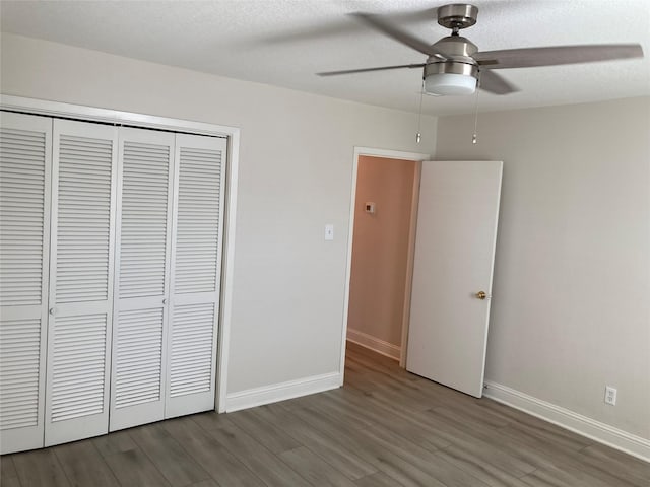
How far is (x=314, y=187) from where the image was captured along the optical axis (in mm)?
4145

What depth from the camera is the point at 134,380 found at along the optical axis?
3484mm

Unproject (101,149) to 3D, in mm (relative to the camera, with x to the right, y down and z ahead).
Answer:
(-1345, -564, 3203)

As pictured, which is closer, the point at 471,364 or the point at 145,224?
the point at 145,224

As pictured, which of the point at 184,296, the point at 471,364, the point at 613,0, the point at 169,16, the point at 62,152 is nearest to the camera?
the point at 613,0

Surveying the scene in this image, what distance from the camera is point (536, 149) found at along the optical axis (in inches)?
162

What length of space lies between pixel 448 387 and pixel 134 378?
2.59 m

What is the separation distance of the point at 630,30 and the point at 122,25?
2.29 m

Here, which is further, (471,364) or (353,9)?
(471,364)

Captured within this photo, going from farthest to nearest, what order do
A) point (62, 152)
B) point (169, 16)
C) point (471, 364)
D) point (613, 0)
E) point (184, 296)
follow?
point (471, 364)
point (184, 296)
point (62, 152)
point (169, 16)
point (613, 0)

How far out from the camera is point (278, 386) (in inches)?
162

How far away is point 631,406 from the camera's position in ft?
11.8

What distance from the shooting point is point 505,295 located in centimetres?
435

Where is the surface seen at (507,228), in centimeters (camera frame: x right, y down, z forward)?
(148, -12, 434)

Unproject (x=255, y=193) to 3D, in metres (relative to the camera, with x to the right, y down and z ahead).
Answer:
(-0.50, -0.36, 3.83)

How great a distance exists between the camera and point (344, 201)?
434cm

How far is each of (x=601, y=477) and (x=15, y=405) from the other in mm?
3515

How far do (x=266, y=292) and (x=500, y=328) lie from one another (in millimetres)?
1950

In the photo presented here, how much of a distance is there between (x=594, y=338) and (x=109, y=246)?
3341 millimetres

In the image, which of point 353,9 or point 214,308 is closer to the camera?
point 353,9

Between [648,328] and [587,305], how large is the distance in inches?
16.0

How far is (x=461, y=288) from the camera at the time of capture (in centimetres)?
449

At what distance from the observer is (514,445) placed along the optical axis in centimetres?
360
